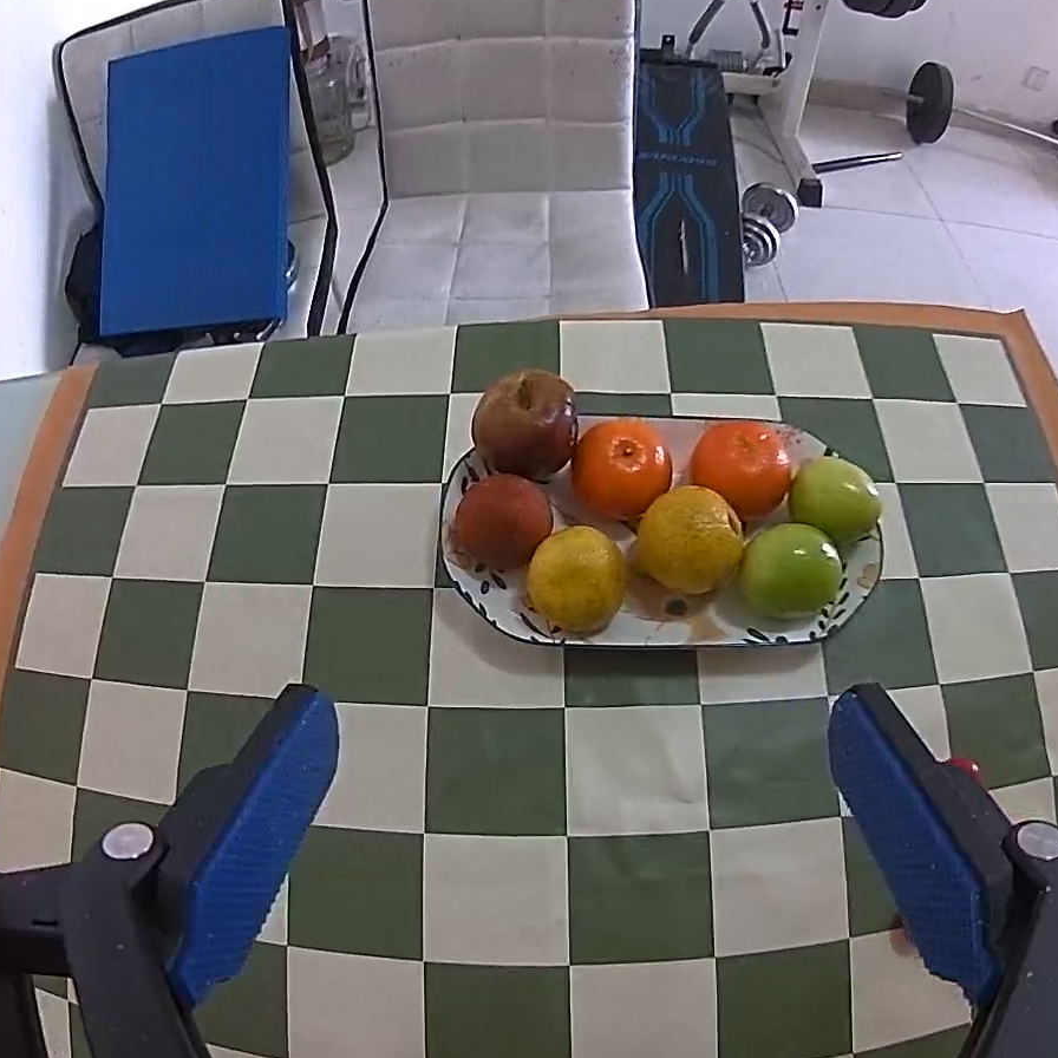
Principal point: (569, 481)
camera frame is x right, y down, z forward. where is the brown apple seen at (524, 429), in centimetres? (-3.1, -3.7, 41.8)
